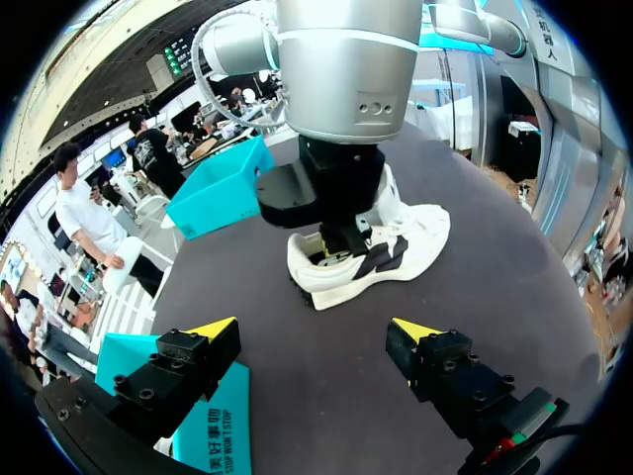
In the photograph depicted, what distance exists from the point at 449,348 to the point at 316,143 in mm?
156

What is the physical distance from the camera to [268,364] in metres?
0.282

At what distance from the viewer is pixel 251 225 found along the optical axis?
1.812 feet

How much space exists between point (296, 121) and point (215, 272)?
439 mm

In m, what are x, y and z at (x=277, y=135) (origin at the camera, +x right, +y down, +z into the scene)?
(-0.476, -1.371, 2.400)

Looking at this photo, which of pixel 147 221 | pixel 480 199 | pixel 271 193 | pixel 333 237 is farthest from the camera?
pixel 147 221

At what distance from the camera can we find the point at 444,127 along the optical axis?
5.289 feet

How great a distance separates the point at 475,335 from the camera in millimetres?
212

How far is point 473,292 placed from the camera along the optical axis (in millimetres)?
255

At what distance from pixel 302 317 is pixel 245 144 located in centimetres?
72.4

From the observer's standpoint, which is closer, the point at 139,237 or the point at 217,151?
the point at 217,151

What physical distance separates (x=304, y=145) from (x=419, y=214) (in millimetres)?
214

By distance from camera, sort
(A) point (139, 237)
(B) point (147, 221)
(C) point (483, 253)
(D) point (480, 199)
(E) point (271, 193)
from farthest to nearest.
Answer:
(B) point (147, 221) → (A) point (139, 237) → (D) point (480, 199) → (C) point (483, 253) → (E) point (271, 193)

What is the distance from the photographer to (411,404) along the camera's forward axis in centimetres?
18.6

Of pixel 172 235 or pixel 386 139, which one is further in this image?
pixel 172 235

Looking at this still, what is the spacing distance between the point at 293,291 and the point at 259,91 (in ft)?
20.136

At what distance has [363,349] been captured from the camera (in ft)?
0.858

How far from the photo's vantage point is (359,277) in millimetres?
297

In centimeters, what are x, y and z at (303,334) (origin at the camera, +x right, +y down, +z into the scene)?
(-1.8, 14.4, 30.4)

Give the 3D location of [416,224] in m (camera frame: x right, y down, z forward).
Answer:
(0.152, -0.027, 0.285)

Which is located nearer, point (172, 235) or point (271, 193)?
point (271, 193)

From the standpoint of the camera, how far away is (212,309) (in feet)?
1.275

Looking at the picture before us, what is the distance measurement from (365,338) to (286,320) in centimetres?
13.4
